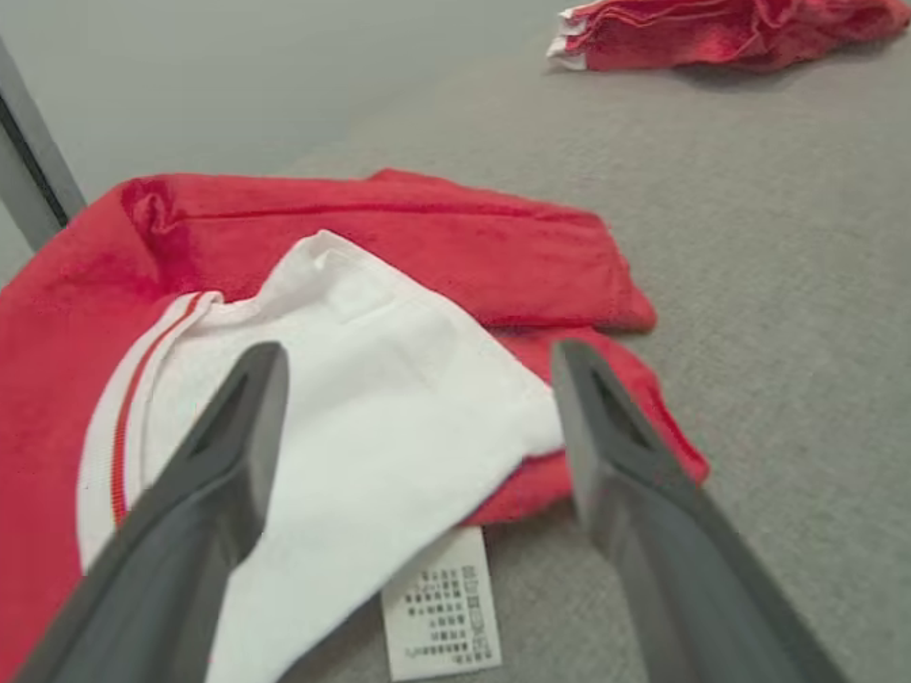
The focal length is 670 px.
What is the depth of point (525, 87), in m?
0.41
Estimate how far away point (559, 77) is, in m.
0.41
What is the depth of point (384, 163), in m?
0.34
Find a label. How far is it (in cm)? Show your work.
Pixel: (441, 614)
Endpoints: (382, 613), (493, 596)
Span in pixels = √((493 - 382)² + (613 - 596)²) = 112 px
Physical span ≈ 2.6 cm
Distance from the camera = focal length × physical span / span in pixels = 670 × 2.6 / 112 = 15.6 cm
